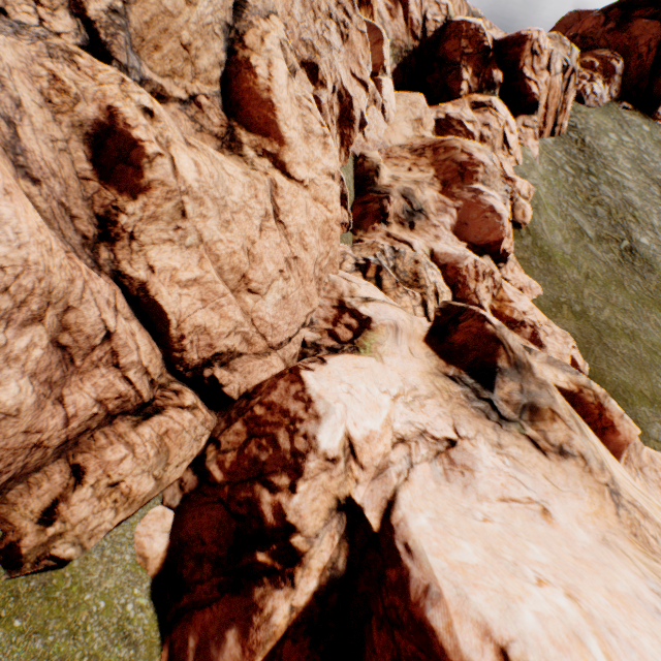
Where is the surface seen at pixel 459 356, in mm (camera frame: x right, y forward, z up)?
(3909, 10047, -801)

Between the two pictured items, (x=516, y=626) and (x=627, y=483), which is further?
(x=627, y=483)

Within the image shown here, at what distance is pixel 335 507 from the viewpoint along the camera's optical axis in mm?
5324

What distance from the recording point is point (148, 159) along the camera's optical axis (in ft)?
16.8

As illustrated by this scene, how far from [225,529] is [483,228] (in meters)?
13.3

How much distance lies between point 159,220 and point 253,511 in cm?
493

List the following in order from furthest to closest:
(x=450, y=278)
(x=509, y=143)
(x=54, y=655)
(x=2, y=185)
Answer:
1. (x=509, y=143)
2. (x=450, y=278)
3. (x=54, y=655)
4. (x=2, y=185)

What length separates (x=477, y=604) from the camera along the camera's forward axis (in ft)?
12.0

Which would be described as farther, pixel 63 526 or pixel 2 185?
pixel 63 526

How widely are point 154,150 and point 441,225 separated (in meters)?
11.2

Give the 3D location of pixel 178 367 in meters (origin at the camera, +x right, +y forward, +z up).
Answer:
(-2.87, 6.22, -0.69)

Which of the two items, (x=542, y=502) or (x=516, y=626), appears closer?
(x=516, y=626)

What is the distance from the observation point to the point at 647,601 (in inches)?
191

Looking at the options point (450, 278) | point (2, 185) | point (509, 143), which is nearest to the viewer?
point (2, 185)

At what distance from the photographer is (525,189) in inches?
731

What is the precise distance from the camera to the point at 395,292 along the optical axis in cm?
1057

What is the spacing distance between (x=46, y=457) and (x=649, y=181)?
38.2 m

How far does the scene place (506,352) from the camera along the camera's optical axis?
9523 mm

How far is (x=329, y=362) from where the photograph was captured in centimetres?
760

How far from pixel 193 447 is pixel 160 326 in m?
2.29

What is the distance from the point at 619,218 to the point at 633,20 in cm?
2855

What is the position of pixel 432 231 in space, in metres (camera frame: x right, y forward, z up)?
(4.11, 13.35, 3.98)

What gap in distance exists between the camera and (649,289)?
19.5 m
